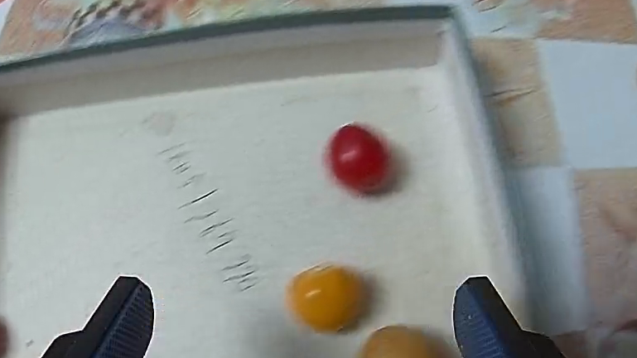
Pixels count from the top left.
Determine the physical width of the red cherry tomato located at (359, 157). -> 2.3 centimeters
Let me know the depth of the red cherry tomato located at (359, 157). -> 16.9 centimeters
